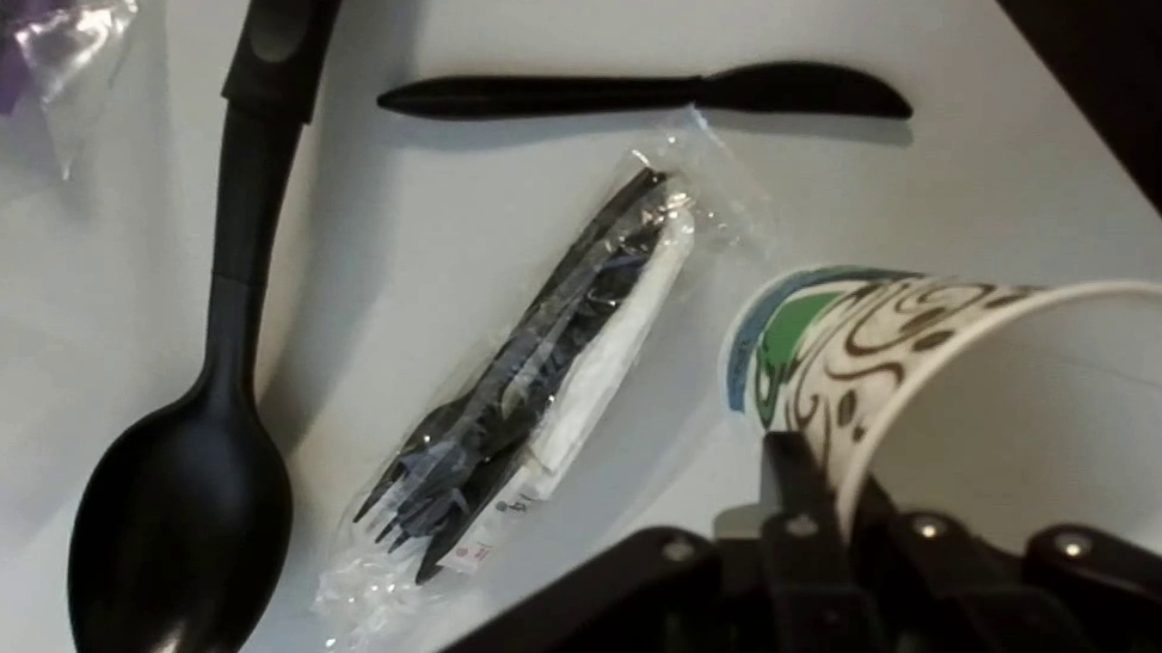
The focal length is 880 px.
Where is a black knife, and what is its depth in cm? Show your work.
Pixel: (651, 93)
Opposite edges: (386, 91), (895, 90)
Size in pixels = sqrt((895 - 386)^2 + (91 - 90)^2) = 509 px
Actual size ≈ 15.3 cm
Distance from the camera = focal length * actual size / size in pixels = 880 * 15.3 / 509 = 26.5 cm
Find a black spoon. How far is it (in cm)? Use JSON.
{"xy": [179, 555], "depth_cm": 27.3}
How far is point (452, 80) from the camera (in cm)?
26.0
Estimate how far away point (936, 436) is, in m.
0.200
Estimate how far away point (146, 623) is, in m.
0.271
